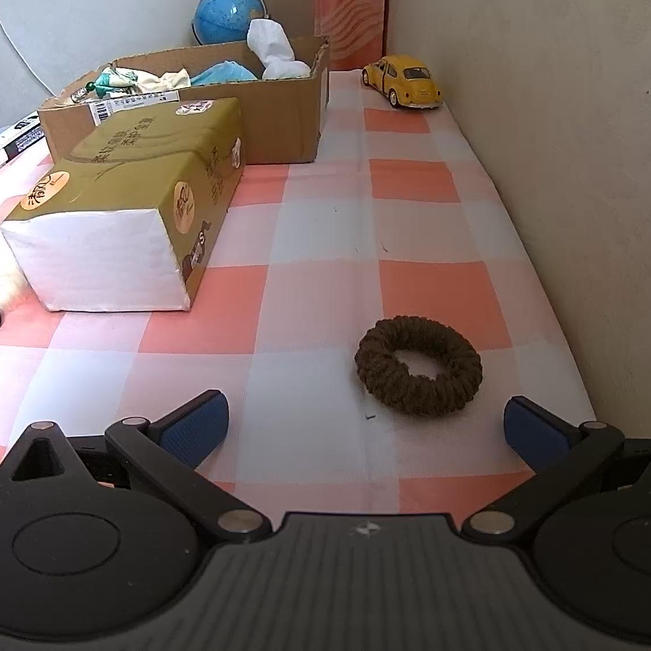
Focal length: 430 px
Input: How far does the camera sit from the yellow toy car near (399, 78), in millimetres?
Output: Approx. 365mm.
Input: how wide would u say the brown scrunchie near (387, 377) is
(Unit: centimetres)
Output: Approx. 4.7cm.
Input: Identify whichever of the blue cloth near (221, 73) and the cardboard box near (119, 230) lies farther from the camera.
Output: The blue cloth.
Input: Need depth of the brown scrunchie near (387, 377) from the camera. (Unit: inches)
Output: Approx. 5.9in.
